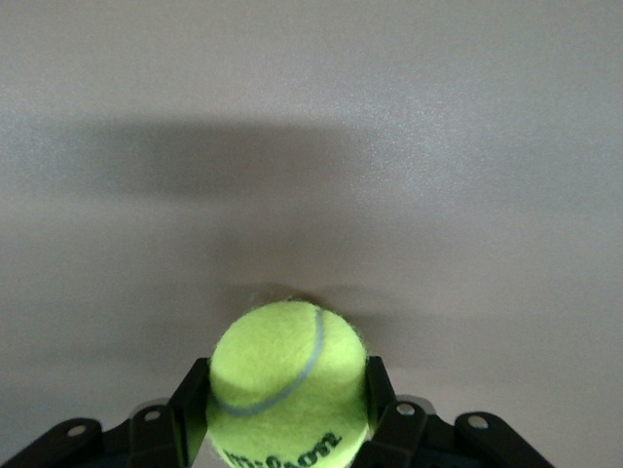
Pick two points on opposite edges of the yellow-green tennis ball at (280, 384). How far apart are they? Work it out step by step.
Actual size: about 5.4 cm
Endpoints: (210, 384), (364, 384)
Apparent size = 364 - 210 = 154 px
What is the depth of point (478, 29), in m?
0.15
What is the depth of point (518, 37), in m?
0.15
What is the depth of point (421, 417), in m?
0.11
